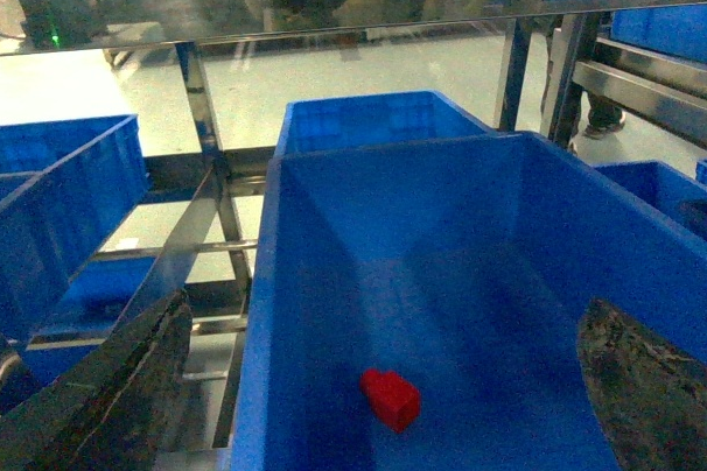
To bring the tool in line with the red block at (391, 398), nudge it right.
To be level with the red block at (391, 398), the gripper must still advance 19.3 centimeters.
